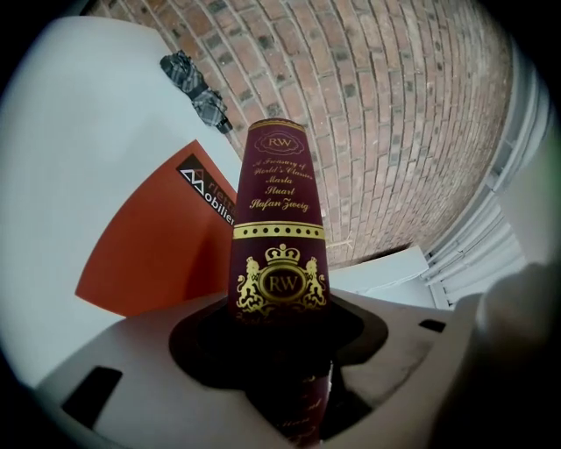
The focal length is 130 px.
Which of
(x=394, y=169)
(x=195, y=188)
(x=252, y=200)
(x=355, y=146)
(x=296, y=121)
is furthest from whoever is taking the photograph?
(x=394, y=169)

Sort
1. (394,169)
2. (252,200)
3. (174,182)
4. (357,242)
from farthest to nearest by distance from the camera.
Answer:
1. (357,242)
2. (394,169)
3. (174,182)
4. (252,200)

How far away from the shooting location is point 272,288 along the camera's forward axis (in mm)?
72

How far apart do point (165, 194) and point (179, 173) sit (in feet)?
0.133

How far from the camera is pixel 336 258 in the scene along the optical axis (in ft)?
3.774

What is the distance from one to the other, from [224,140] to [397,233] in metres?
1.302

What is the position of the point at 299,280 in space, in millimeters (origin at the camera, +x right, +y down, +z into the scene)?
(13, 33, 76)

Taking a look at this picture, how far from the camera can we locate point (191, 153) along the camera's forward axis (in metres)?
0.168

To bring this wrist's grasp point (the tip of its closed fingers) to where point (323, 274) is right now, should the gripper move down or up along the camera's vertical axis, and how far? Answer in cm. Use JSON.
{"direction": "up", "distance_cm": 2.0}

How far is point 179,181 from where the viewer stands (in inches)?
5.58

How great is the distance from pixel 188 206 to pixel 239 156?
0.344m

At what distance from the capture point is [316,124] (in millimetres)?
344

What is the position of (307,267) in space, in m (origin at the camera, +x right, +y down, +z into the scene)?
(0.018, 0.026, 0.079)

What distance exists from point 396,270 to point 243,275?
1.465 meters

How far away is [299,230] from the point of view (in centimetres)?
8.4

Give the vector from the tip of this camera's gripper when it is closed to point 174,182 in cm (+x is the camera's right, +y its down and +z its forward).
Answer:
(-13.5, -10.6, 2.5)

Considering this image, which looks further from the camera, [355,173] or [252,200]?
[355,173]

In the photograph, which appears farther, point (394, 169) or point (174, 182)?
point (394, 169)

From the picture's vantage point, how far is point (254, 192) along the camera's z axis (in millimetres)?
90

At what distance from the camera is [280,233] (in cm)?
8.1

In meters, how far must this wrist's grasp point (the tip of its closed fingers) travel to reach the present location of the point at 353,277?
1.279

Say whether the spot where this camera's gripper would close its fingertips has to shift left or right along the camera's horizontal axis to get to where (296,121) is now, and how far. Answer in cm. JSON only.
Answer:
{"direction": "right", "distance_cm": 4.8}

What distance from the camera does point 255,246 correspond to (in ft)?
0.261

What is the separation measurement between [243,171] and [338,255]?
119.8 centimetres

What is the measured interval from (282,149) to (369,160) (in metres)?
0.523

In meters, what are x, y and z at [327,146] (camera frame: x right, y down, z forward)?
(0.170, -0.271, 0.402)
